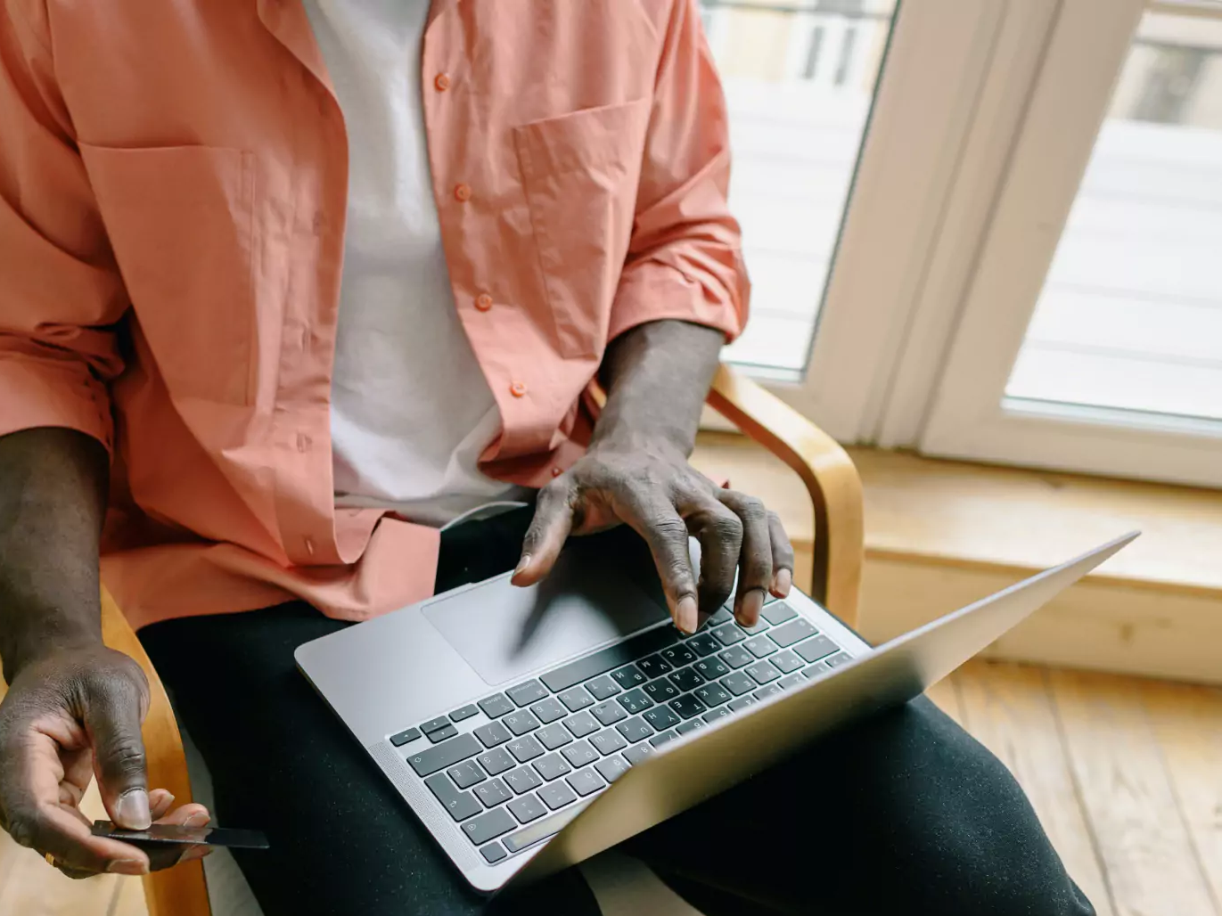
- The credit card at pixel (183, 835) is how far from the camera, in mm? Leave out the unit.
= 776
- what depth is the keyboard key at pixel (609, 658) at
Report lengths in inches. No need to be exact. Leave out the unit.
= 35
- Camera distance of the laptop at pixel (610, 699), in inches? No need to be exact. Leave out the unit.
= 34
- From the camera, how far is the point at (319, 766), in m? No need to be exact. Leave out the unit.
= 0.83
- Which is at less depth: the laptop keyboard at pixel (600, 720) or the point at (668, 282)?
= laptop keyboard at pixel (600, 720)
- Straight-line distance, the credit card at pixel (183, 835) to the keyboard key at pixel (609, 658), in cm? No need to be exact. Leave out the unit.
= 23
